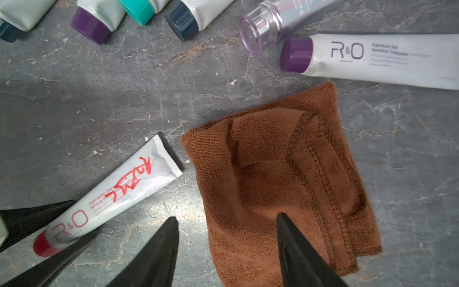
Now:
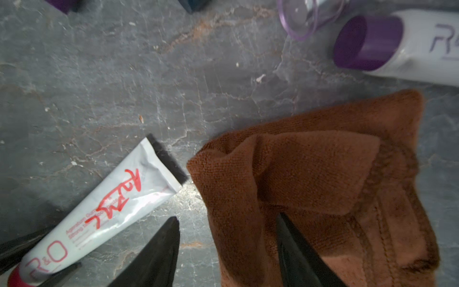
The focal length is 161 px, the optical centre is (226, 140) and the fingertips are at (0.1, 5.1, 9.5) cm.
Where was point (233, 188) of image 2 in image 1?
[211, 148]
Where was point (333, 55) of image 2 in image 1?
[280, 64]
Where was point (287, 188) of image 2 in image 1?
[249, 149]
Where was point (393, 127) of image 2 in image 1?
[320, 107]
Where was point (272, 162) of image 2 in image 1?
[240, 135]
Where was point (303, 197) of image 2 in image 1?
[258, 151]
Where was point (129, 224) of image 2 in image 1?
[138, 201]
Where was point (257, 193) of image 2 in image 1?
[231, 158]
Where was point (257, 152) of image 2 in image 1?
[230, 129]
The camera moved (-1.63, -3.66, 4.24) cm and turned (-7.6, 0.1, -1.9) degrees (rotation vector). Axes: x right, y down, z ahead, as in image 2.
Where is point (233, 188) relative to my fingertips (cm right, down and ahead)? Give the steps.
Match in image 1: (211, 148)
Lens distortion: small
With the camera's turn undone = (211, 148) rotated by (7.6, -0.1, 1.9) degrees = (211, 126)
Disparity in y = 126 − 188 = -62 px
Pixels from centre = 126 − 140 = -14 px
Depth = (focal length × move down − pixels from centre × move ahead) / disparity = (161 × (-3.66) − (-14) × 4.24) / (-62) = (-589.26 − (-59.36)) / (-62) = -529.9 / (-62) = 8.5 cm
Right of the camera ≈ 0.4 cm
Down from the camera ≈ 2.3 cm
From the fingertips = (right, down, depth) − fingertips = (0.4, 2.3, 8.5) − (0.1, 5.1, 9.5) = (0.3, -2.8, -1.0) cm
Would closing now pinch that exact spot? no
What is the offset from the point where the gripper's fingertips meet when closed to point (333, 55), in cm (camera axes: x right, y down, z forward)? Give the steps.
Match in image 1: (280, 64)
Lens distortion: small
With the camera's turn undone = (280, 64) rotated by (7.6, -0.1, 1.9) degrees = (287, 38)
Disparity in x = 287 − 333 = -46 px
Pixels from centre = 287 − 226 = 61 px
Depth = (focal length × move right − pixels from centre × move ahead) / disparity = (161 × (-1.63) − 61 × 4.24) / (-46) = (-262.43 − 258.64) / (-46) = -521.07 / (-46) = 11.3 cm
Right of the camera ≈ 7.5 cm
Down from the camera ≈ -5.6 cm
From the fingertips = (right, down, depth) − fingertips = (7.5, -5.6, 11.3) − (0.1, 5.1, 9.5) = (7.4, -10.7, 1.8) cm
Would closing now pinch that exact spot? no
